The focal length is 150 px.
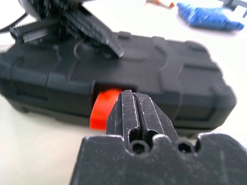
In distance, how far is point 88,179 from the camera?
4.0 centimetres

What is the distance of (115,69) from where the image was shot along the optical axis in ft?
0.472

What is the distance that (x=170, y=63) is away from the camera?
0.161 metres

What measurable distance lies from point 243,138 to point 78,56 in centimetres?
21.5

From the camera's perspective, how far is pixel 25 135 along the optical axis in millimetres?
151

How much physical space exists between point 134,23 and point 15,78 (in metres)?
0.362

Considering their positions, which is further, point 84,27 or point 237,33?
point 237,33

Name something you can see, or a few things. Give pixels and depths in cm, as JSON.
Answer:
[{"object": "latch", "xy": [102, 109], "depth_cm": 11.3}]

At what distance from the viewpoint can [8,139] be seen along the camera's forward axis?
0.146 metres

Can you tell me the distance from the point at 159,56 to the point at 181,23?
375mm

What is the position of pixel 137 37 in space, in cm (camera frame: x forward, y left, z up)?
(19.8, -2.2, 7.1)

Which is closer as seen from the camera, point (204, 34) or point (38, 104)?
point (38, 104)

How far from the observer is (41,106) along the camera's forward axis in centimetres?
14.1

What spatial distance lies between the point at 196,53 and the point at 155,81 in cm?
8.9

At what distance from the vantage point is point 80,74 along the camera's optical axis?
0.133m

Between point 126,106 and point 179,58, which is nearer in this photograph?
point 126,106

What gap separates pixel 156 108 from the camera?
7.6 centimetres

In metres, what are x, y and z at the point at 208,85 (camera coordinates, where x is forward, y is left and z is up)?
(0.142, -0.082, 0.006)
